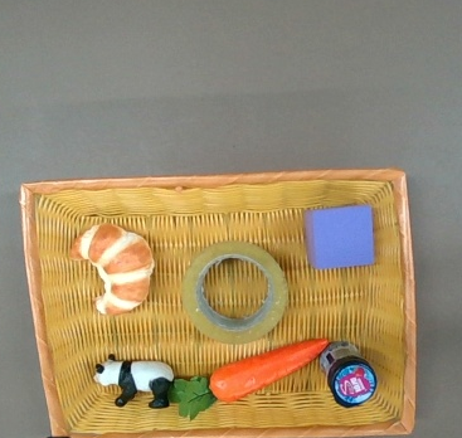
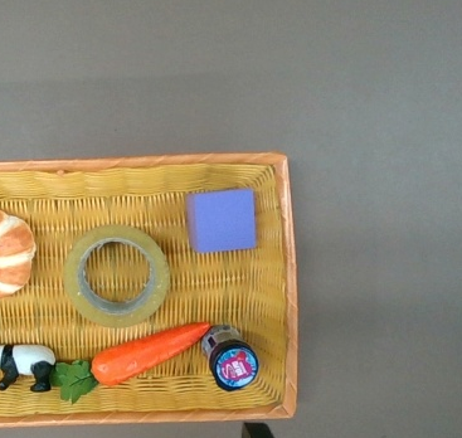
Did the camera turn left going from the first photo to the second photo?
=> No
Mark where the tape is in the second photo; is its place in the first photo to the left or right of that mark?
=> Right
